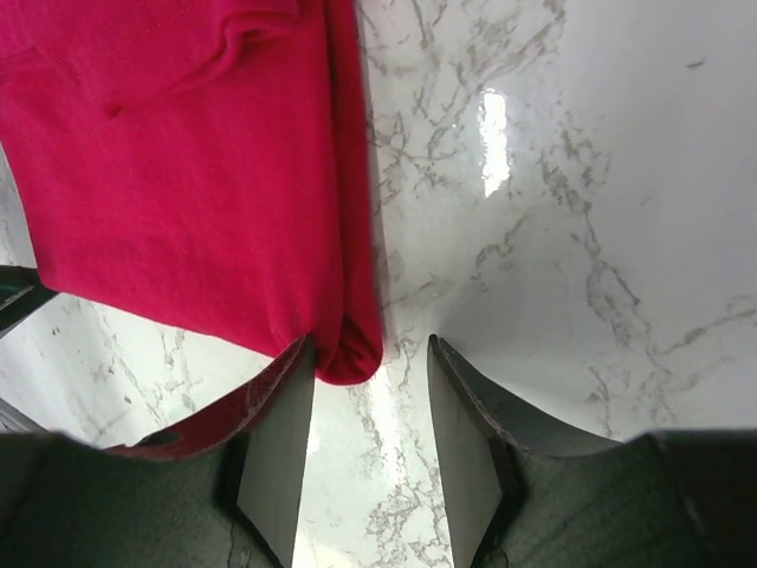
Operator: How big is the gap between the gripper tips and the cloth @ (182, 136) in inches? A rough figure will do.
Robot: approx. 4 in
